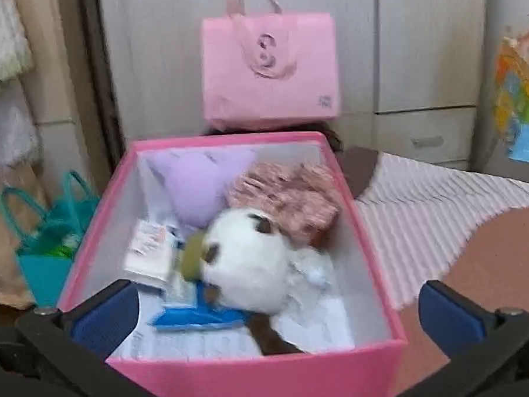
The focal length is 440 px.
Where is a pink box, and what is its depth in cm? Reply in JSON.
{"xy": [358, 374], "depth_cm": 22.0}
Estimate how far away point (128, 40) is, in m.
1.012
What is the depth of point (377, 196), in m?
0.592
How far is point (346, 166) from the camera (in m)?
0.660
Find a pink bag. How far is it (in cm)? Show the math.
Position in the image: (270, 70)
Edge pixels: (202, 43), (335, 38)
Apparent size = √((335 − 202)² + (43 − 38)²) = 133 px
Actual size ≈ 31.0 cm
Depth = focal length × actual size ÷ apparent size = 440 × 31.0 ÷ 133 = 102.6 cm
